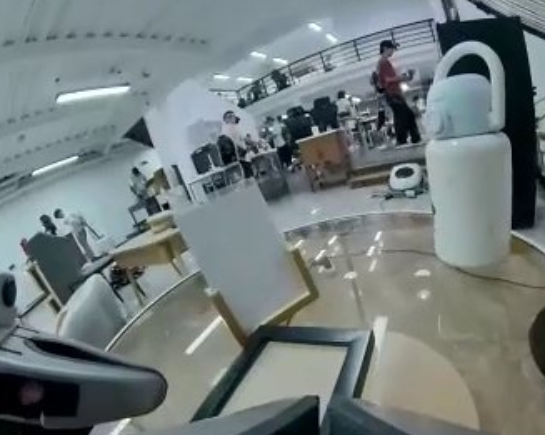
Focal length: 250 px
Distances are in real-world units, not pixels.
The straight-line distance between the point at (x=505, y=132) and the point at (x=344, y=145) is two hundred sixty-nine centimetres.
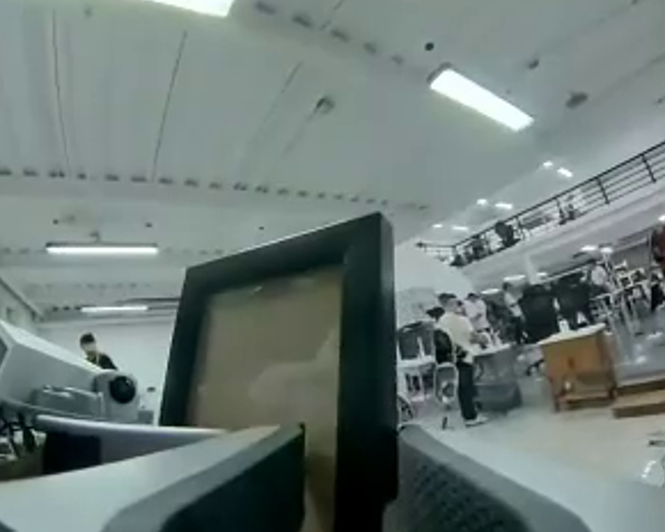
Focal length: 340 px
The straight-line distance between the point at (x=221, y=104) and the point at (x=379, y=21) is one hundred twenty-three centimetres.
